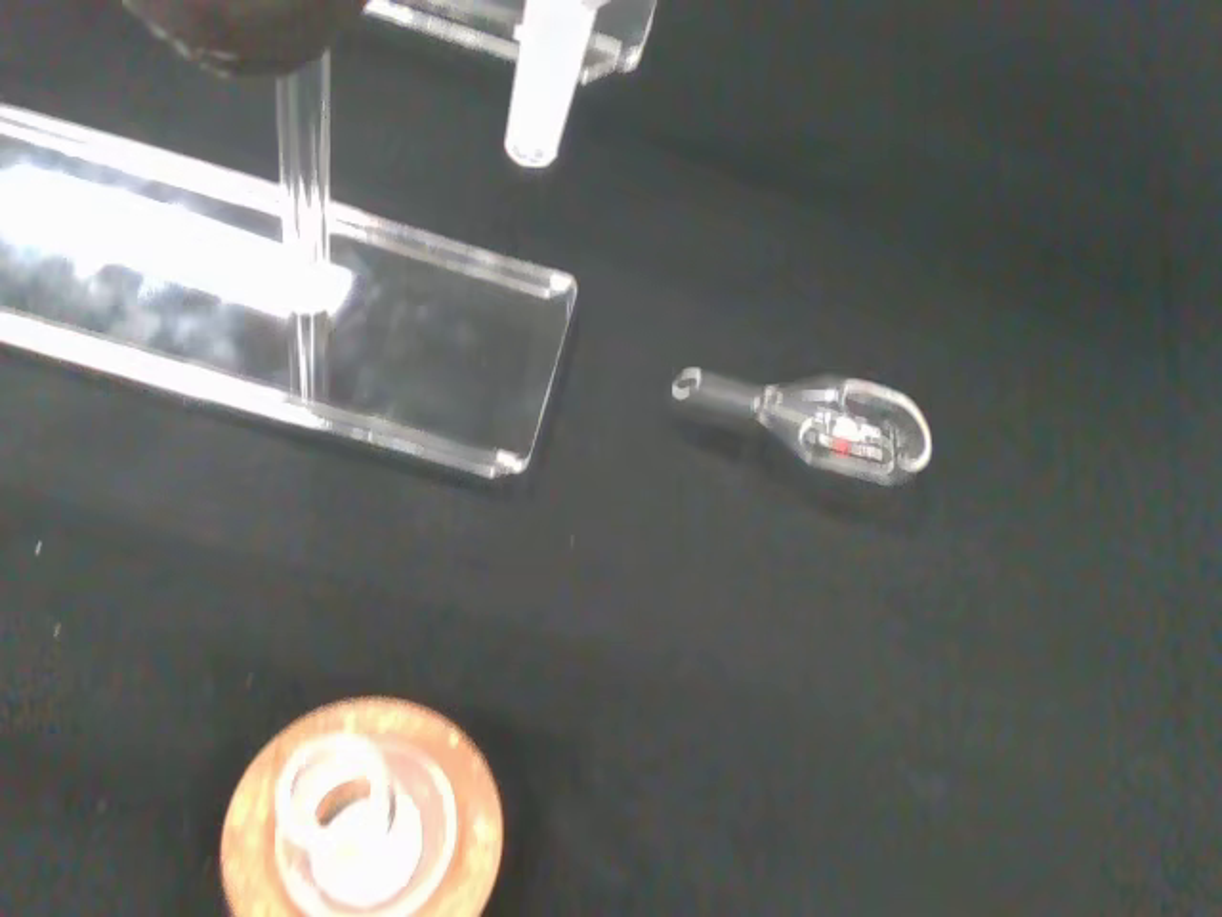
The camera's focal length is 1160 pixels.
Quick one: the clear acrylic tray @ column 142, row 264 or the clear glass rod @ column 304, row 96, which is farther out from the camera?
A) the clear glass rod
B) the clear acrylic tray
B

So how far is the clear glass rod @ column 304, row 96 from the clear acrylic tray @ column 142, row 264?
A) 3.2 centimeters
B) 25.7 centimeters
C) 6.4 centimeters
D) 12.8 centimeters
D

